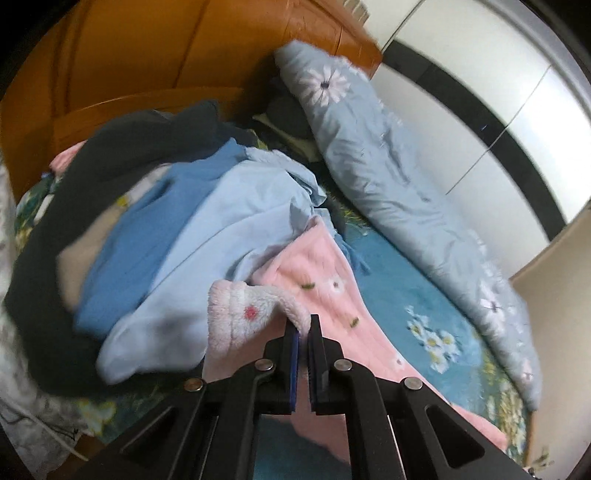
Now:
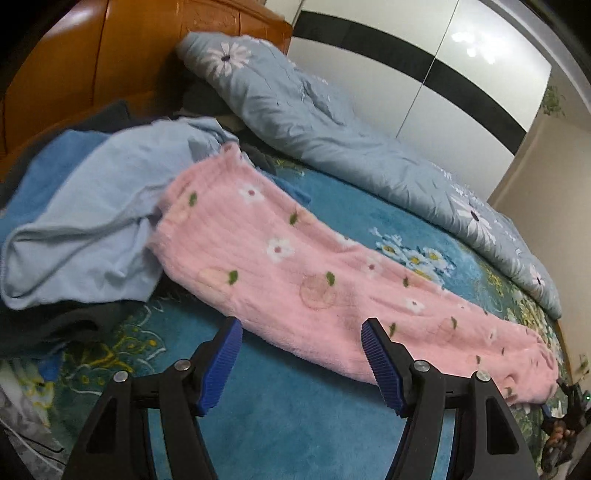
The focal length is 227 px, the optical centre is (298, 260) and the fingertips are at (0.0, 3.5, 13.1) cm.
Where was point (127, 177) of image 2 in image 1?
[233, 242]
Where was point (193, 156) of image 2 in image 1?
[290, 220]
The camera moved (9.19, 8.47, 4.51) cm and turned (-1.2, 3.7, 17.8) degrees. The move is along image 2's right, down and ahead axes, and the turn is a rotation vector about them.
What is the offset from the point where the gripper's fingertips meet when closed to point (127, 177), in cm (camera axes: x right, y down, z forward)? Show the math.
Same point in image 1: (233, 242)
Lens distortion: too large to triangulate
Depth ≈ 16.8 cm
Right of the camera ≈ -17.2 cm
Down from the camera ≈ -8.3 cm
Offset = (right, down, depth) - fingertips = (-17.2, -8.3, 16.8) - (0.0, 3.5, 13.1) = (-17.2, -11.8, 3.7) cm
If I closed now, would that point be between the fingertips? no
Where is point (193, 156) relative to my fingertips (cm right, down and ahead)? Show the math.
Same point in image 1: (290, 220)
Lens distortion: too large to triangulate
Depth ≈ 24.7 cm
Right of the camera ≈ -13.6 cm
Down from the camera ≈ -13.4 cm
Offset = (right, down, depth) - fingertips = (-13.6, -13.4, 24.7) - (0.0, 3.5, 13.1) = (-13.6, -16.9, 11.6) cm
If I closed now, would that point be between the fingertips? no
